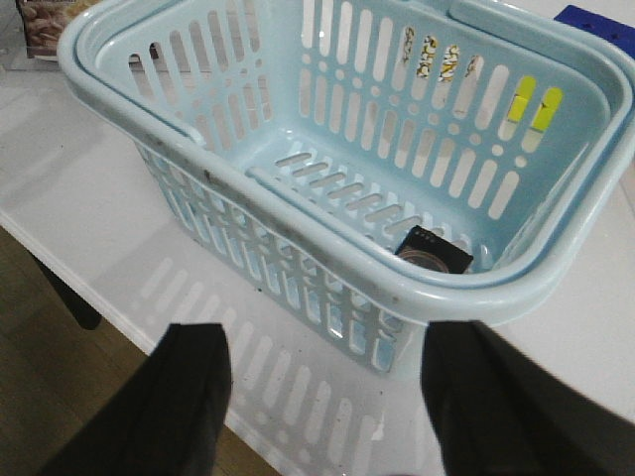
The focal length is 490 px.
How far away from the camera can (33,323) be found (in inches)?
50.30

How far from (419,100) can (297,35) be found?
126 mm

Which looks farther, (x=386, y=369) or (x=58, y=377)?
(x=58, y=377)

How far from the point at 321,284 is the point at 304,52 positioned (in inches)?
9.50

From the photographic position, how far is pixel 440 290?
0.194 m

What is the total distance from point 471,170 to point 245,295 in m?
0.213

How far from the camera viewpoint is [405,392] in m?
0.359

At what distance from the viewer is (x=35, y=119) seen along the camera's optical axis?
0.531m

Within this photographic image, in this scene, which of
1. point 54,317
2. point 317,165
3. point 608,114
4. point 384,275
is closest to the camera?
point 384,275

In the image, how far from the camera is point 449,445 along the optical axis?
0.303ft

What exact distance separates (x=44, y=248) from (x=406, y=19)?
1.171 feet

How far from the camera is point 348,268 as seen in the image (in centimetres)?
20.7

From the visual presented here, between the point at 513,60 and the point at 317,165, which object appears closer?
the point at 513,60

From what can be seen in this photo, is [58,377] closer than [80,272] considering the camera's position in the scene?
No

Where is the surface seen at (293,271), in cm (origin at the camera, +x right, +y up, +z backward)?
(-1.4, -2.9, -31.3)

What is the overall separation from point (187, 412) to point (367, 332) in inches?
8.85

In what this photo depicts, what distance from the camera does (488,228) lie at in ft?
1.385

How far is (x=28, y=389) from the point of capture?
3.861ft

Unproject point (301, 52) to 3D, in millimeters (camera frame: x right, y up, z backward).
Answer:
(-12, 157, -442)

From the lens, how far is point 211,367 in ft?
0.317

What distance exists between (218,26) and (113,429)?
0.382 m

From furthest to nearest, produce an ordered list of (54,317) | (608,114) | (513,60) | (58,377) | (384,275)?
1. (54,317)
2. (58,377)
3. (513,60)
4. (608,114)
5. (384,275)

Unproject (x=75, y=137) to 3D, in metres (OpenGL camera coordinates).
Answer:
(-0.249, 0.093, -0.515)
